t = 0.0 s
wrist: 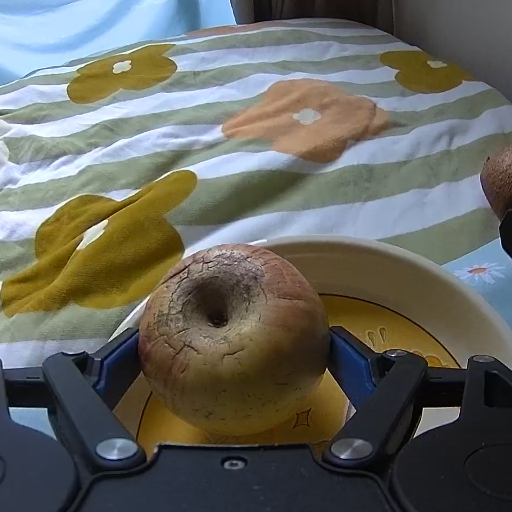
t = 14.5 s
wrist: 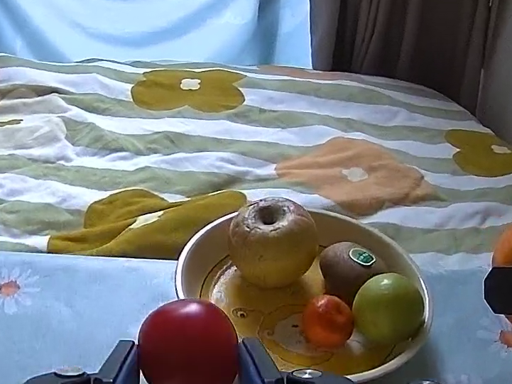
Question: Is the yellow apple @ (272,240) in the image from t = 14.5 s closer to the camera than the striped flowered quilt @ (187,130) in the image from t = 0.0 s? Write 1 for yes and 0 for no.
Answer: 1

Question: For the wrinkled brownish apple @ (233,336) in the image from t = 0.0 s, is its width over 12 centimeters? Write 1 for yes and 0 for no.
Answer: 0

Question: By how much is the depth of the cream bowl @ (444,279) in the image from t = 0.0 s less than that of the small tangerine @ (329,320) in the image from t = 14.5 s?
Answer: 19.1 centimeters

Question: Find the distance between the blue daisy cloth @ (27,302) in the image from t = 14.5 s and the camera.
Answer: 41.7 centimeters

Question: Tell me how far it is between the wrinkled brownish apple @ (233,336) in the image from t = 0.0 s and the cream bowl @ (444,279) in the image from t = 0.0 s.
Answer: 11.7 centimeters

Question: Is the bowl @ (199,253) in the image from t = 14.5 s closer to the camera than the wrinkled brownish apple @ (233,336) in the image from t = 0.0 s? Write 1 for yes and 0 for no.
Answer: 0

